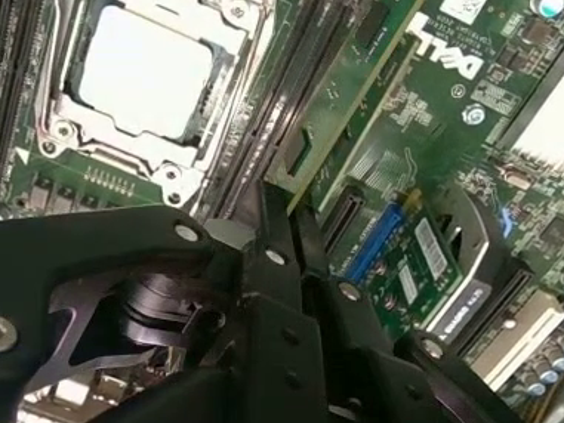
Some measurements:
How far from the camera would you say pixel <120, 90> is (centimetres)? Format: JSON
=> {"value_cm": 22.2}
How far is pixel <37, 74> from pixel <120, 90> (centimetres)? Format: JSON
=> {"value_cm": 3.6}
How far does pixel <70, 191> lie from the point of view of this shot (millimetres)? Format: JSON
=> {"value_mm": 249}
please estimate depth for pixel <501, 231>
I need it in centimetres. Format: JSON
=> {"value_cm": 19.6}
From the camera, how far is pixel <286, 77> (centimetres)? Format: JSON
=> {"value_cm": 22.5}
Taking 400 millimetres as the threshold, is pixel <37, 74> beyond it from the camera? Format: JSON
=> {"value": false}
